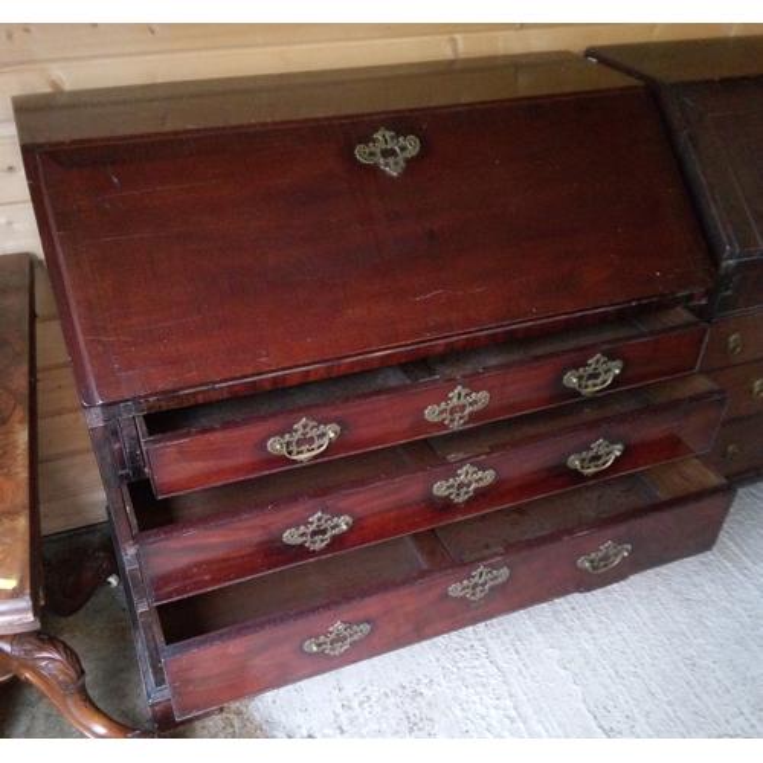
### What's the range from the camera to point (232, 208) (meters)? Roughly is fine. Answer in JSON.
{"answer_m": 1.6}

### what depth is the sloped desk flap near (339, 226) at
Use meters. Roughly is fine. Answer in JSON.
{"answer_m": 1.7}

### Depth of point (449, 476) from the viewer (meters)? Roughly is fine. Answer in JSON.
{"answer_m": 1.8}

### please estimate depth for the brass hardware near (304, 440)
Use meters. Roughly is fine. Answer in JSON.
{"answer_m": 1.6}

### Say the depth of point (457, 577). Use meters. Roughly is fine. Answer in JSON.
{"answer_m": 1.8}

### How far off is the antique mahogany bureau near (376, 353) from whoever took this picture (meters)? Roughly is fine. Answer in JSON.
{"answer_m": 1.7}

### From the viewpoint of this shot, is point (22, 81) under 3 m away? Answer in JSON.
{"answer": true}

